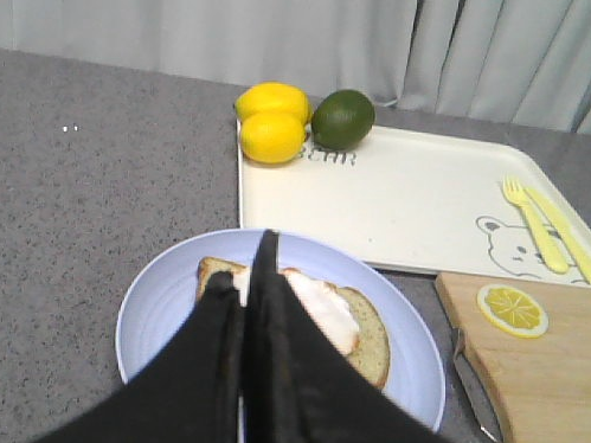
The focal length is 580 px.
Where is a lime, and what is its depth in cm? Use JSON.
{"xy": [344, 116], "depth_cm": 65.6}
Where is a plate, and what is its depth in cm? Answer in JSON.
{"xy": [160, 297], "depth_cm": 42.9}
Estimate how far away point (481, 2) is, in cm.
75.8
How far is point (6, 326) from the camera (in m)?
0.40
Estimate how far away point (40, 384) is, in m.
0.37
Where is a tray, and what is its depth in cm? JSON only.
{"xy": [412, 201], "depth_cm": 62.8}
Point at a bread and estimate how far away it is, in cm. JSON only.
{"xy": [370, 357], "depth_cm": 40.6}
